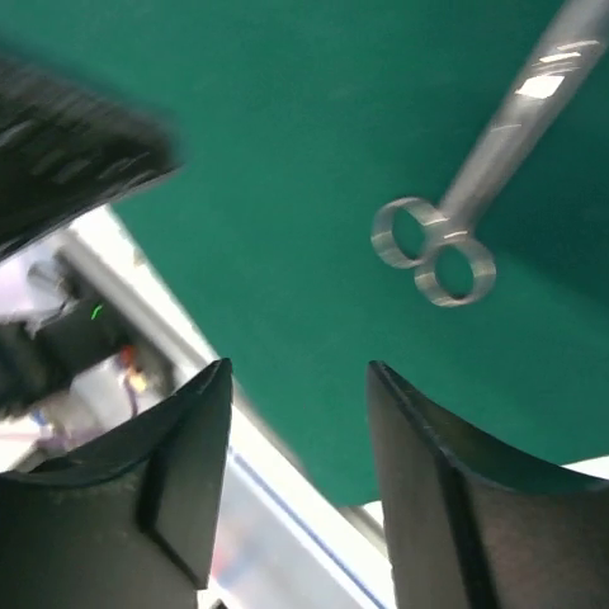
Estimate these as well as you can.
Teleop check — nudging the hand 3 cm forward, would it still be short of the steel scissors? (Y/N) Y
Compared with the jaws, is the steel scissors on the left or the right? right
